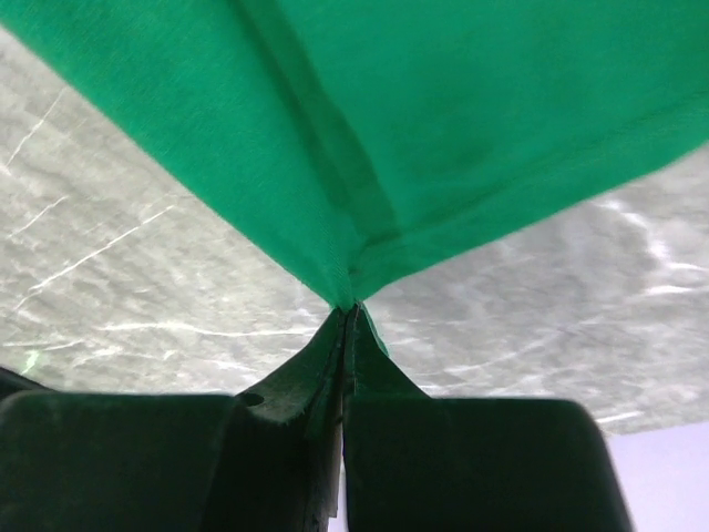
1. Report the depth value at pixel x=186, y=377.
0.246 meters
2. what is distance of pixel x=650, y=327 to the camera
0.213 meters
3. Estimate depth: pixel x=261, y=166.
0.130 meters
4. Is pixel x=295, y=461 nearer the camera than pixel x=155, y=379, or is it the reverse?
Pixel x=295, y=461
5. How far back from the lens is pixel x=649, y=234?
0.166 meters
